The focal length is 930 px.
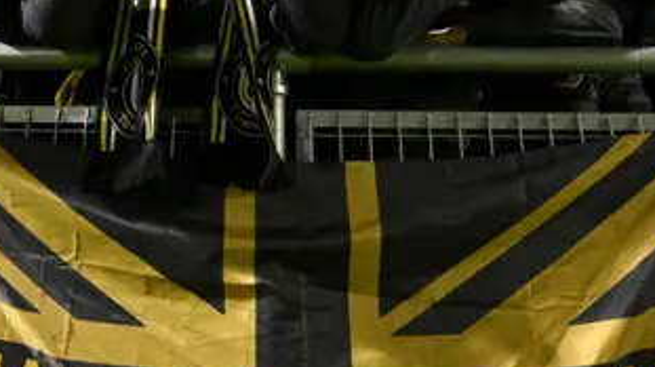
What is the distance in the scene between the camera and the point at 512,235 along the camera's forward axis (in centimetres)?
181

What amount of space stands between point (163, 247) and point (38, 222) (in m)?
0.24

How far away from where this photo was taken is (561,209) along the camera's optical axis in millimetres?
1826

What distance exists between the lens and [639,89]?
7.78 feet

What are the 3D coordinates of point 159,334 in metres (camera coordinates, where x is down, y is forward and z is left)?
(0.27, 1.69, 0.31)

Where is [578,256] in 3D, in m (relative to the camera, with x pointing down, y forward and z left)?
(0.14, 1.81, -0.47)

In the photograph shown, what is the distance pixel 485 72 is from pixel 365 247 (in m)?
0.47

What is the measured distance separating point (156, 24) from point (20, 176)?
0.39 meters

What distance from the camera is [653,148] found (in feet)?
6.16

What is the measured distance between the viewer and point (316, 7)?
170 centimetres

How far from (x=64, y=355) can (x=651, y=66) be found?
1273mm

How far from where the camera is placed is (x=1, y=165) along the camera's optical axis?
1.74m

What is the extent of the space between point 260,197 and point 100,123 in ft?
1.10

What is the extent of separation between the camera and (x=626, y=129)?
1968 millimetres

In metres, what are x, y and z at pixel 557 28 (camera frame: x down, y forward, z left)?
(-0.33, 2.01, -0.49)

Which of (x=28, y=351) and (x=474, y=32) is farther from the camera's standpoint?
(x=474, y=32)

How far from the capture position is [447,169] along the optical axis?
182 cm

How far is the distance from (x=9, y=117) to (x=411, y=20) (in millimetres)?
830

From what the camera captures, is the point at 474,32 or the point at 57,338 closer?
the point at 57,338

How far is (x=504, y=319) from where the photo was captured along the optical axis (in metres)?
1.77
